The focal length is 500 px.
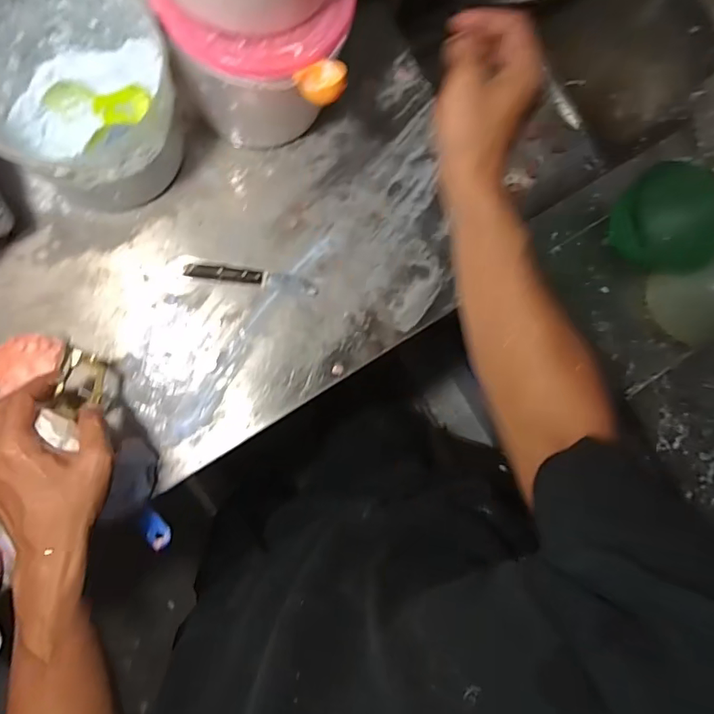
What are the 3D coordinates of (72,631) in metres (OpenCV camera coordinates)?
(-0.203, 0.194, 0.362)

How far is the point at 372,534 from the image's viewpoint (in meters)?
0.42

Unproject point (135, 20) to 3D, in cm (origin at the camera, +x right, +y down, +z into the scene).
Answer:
(-18.6, -28.3, 40.2)

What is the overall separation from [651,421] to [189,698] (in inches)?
21.57

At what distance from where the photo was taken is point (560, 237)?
23.46 inches

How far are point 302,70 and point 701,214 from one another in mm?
459

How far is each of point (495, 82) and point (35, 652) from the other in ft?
1.67

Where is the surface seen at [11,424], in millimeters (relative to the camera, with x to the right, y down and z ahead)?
(-260, 49, 372)

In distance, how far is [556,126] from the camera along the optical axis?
0.94 m

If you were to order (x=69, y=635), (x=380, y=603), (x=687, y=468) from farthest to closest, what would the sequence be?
1. (x=687, y=468)
2. (x=69, y=635)
3. (x=380, y=603)

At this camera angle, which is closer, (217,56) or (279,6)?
(279,6)

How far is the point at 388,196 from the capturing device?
55.8cm

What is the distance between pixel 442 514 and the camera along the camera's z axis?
0.47 metres

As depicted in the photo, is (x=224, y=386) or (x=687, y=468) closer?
(x=224, y=386)

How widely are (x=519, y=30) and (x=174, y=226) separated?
36.6 centimetres

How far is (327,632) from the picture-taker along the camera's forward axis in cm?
31.8

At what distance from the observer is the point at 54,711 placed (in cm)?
34.9

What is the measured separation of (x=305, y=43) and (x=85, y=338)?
1.135ft

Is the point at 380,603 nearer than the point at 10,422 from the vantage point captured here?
Yes

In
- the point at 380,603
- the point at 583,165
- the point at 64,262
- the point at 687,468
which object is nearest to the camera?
the point at 380,603

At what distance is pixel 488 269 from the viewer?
38.8cm

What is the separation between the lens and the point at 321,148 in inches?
21.48

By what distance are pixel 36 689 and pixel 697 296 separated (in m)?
0.70
